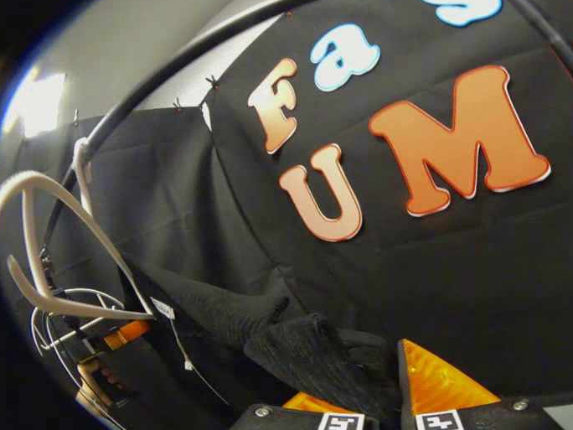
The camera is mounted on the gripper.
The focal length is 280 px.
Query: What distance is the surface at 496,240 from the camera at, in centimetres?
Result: About 49.4 centimetres from the camera.
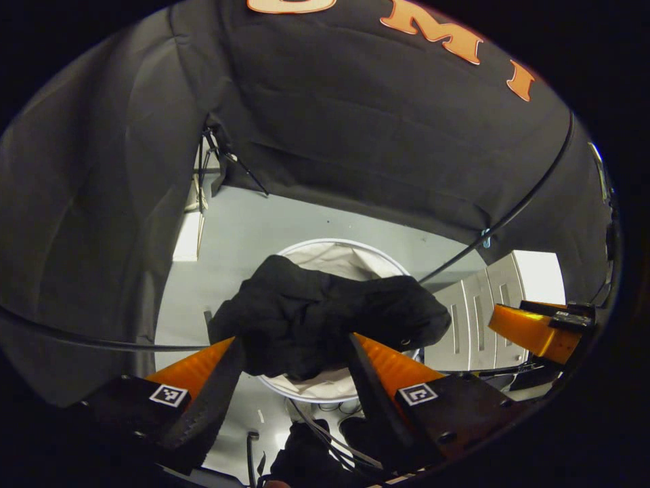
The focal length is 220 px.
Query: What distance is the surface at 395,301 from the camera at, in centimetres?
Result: About 43.3 centimetres from the camera.
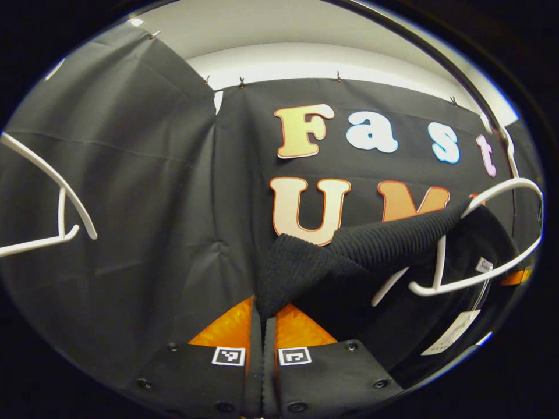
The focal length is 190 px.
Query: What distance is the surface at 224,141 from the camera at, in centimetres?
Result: About 99.7 centimetres from the camera.
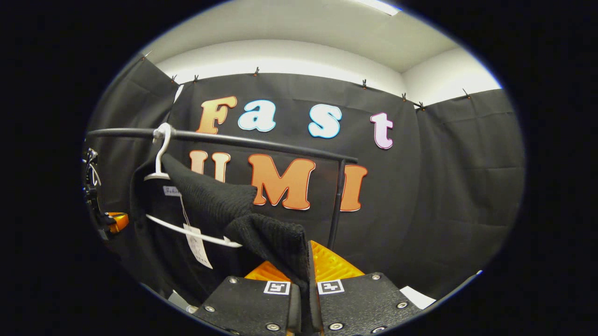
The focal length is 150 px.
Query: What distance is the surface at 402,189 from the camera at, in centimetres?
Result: About 86.1 centimetres from the camera.
